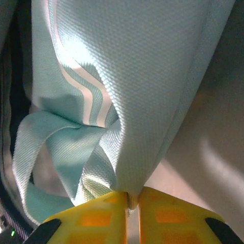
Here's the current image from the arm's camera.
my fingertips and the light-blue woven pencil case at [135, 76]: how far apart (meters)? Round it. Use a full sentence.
The light-blue woven pencil case at [135, 76] lies roughly 0.06 m from the fingertips.
